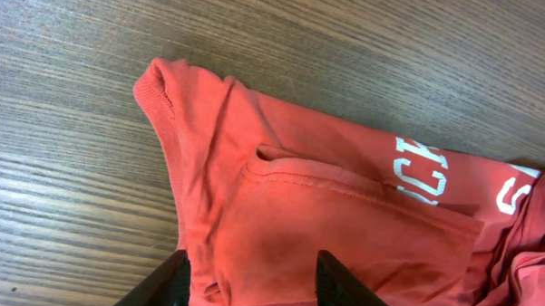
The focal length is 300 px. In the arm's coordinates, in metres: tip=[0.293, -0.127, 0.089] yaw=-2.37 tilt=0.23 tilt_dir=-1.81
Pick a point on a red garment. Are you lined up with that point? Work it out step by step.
Red garment: at (296, 181)
Where the gripper would land: (225, 168)
Gap right in the image ≈ 0.043 m
Gap up in the image ≈ -0.008 m
Image right, in the arm's axes = (cos(yaw), sin(yaw)) = (cos(-2.37), sin(-2.37)) = (-0.717, -0.697)
Image up, in the arm's axes = (-sin(yaw), cos(yaw)) = (0.697, -0.717)
Move = gap right × image right + gap up × image up = 0.043 × (-0.717, -0.697) + (-0.008) × (0.697, -0.717) = (-0.036, -0.024) m
Target = tip + move = (0.293, -0.127) + (-0.036, -0.024) = (0.257, -0.151) m
Length of the move = √((-0.036)² + (-0.024)²) = 0.043 m
Lined up (within 0.02 m)? 0.043 ≥ 0.02, so no
